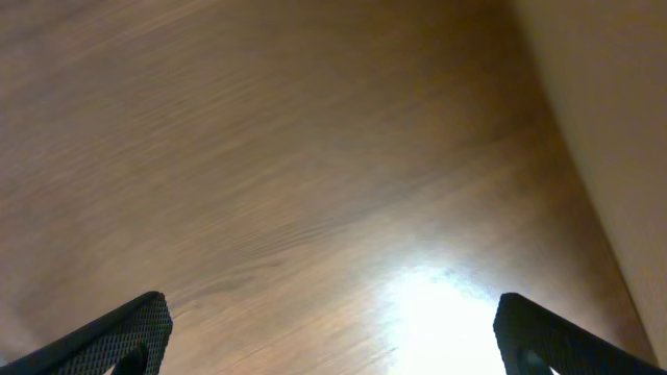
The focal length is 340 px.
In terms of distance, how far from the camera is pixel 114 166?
0.336 metres

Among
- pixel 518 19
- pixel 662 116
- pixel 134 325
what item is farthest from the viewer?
pixel 518 19

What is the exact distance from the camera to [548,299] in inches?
16.42

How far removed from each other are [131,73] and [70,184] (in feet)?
0.414

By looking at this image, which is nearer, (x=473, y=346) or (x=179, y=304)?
(x=179, y=304)

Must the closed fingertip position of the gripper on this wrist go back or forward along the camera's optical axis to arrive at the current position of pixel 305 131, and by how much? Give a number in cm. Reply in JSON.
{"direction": "forward", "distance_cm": 27.0}

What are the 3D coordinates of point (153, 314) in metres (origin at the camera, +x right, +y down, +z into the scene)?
(-0.046, 0.033, 0.087)

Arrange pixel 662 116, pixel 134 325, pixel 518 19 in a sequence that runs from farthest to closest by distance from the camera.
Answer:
pixel 518 19, pixel 662 116, pixel 134 325

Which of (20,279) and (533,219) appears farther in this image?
(533,219)

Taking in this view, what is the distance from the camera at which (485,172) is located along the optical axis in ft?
1.307

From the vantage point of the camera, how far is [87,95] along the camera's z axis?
33.1cm

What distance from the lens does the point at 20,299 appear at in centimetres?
32.7

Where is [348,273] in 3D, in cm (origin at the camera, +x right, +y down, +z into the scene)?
(2.0, 9.7, 37.7)

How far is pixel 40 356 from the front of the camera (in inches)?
2.34

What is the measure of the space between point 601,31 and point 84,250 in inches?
21.94

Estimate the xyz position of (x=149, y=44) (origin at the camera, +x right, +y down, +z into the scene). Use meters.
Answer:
(-0.183, -0.143, 0.339)

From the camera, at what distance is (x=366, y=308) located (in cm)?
38.1

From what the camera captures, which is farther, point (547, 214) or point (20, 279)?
point (547, 214)

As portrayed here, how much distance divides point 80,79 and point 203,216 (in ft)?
0.588

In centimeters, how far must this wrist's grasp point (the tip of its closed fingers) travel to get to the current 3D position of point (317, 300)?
29.2

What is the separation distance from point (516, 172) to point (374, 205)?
18.0cm

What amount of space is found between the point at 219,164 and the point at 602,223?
0.471 metres

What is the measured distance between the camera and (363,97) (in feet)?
1.225

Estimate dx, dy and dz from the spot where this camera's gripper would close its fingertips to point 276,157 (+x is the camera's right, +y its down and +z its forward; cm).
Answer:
(-5.7, -6.5, 26.6)

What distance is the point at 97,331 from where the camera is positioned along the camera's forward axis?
0.225ft

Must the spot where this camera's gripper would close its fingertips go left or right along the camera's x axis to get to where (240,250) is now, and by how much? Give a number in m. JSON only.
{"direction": "left", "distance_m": 0.095}

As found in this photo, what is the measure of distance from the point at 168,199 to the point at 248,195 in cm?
8.1
